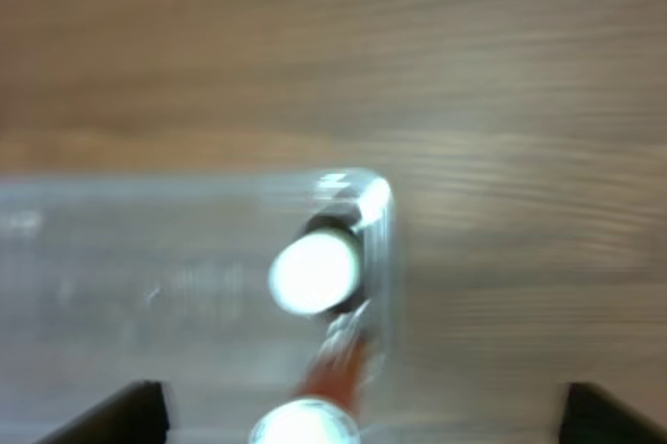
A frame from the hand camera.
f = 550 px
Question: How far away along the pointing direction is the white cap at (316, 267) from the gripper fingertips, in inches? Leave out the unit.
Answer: 5

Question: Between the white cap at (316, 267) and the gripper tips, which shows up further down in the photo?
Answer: the gripper tips

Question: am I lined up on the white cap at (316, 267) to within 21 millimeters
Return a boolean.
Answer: false

